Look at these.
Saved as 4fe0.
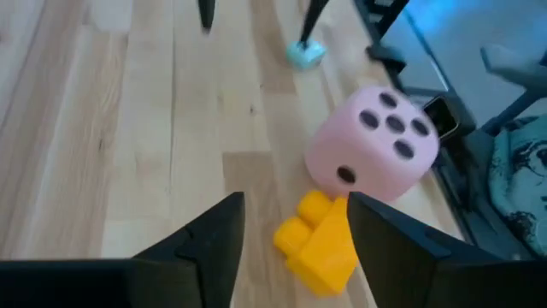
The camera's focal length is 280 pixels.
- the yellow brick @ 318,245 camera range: 19.7 centimetres.
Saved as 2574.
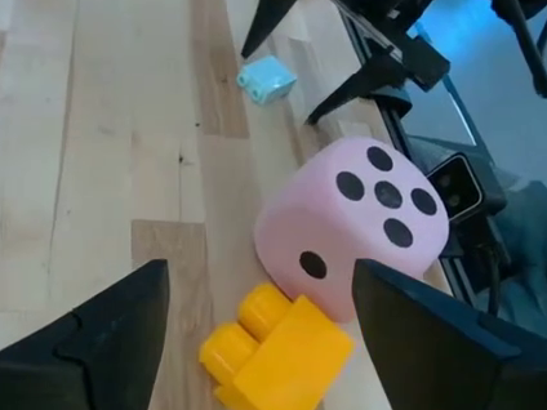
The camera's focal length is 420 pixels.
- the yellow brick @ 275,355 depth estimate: 20.5 centimetres.
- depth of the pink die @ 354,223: 20.5 centimetres.
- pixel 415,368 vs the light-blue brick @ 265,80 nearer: Pixel 415,368.
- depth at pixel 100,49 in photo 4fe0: 26.8 centimetres.
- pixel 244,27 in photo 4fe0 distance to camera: 34.1 centimetres.
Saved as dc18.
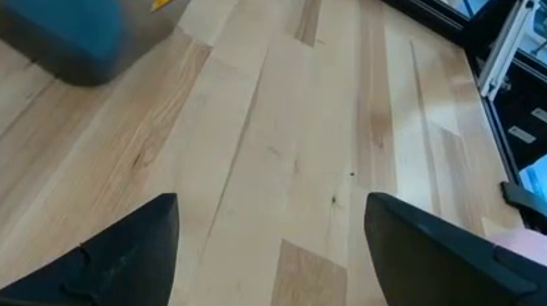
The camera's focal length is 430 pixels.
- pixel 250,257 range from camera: 24.0 centimetres.
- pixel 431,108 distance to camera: 46.0 centimetres.
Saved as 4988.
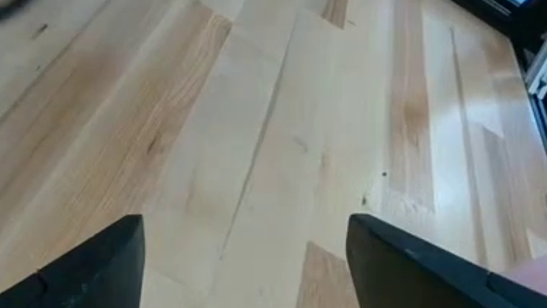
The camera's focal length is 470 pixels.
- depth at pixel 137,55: 26.8 centimetres.
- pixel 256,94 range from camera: 30.3 centimetres.
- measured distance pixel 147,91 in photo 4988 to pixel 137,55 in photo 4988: 2.8 centimetres.
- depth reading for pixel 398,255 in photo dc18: 9.3 centimetres.
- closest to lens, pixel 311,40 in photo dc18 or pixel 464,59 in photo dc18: Pixel 311,40 in photo dc18.
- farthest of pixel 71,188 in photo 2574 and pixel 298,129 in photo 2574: Pixel 298,129 in photo 2574.
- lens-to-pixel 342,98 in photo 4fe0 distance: 32.7 centimetres.
